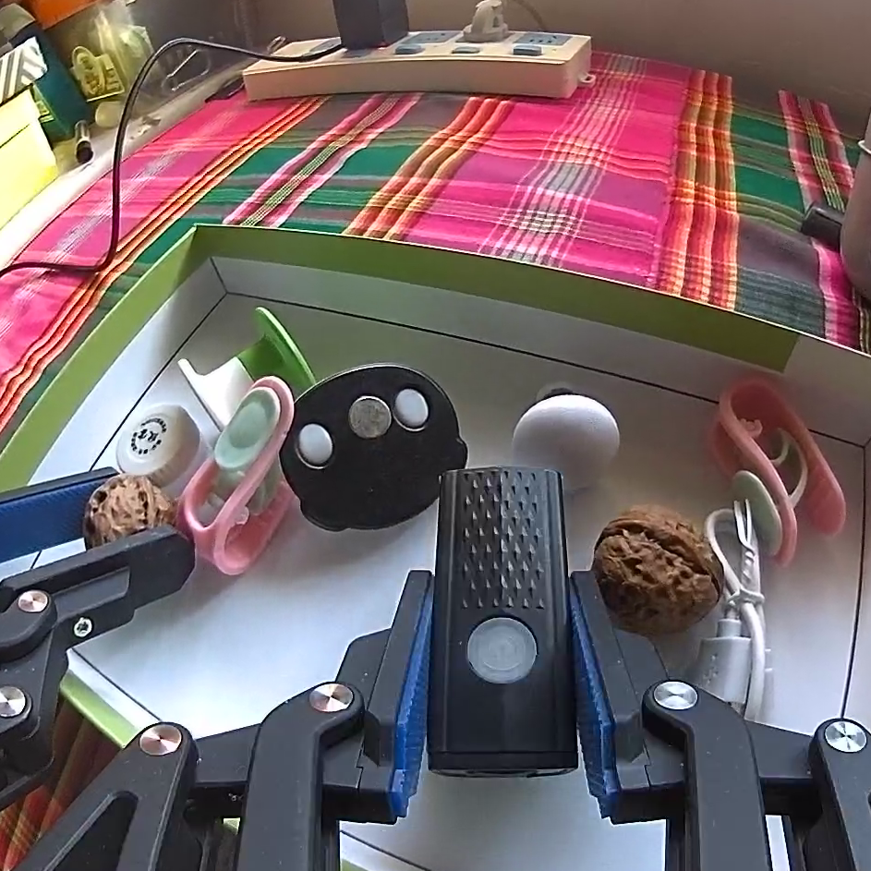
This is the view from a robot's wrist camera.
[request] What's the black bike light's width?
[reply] 0.025 meters
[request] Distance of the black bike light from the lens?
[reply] 0.103 meters
